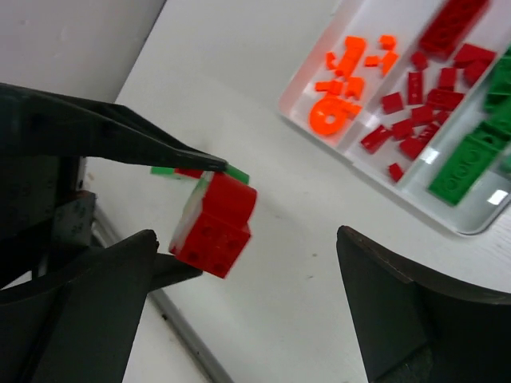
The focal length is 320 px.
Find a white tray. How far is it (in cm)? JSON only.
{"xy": [368, 19], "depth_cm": 38.7}
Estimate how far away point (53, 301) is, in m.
0.074
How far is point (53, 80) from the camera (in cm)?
63.2
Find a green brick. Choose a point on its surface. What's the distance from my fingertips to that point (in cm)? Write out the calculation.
Where the fingertips would meet: pixel (245, 234), depth ≈ 14.9 cm
Green brick: pixel (474, 155), depth ≈ 28.5 cm
Forward = object depth - fingertip depth = 28.5 - 14.9 = 13.6 cm
Right of the fingertips ≈ 20.4 cm
Down from the fingertips ≈ -5.5 cm
Straight-line distance = sqrt(forward^2 + right^2 + down^2) = sqrt(13.6^2 + 20.4^2 + (-5.5)^2) = 25.1 cm
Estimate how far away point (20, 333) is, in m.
0.064
